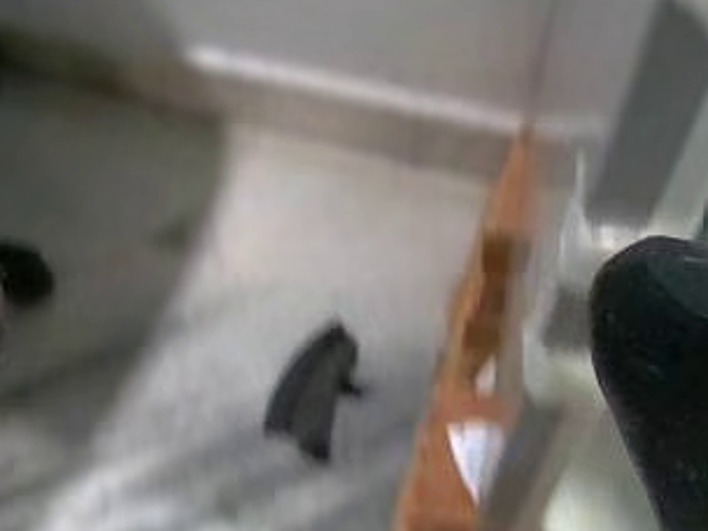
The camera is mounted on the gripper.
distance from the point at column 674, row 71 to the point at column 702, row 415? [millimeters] Straight line: 167 mm.
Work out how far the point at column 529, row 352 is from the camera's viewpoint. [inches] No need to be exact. It's about 15 in away.
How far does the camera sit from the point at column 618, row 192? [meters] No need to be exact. It's roughly 0.28 m from the lens.
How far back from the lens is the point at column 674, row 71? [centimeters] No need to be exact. About 23 cm.
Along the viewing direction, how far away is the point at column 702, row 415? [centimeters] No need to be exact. It's roughly 8 cm from the lens.
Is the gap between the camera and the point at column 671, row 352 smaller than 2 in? no
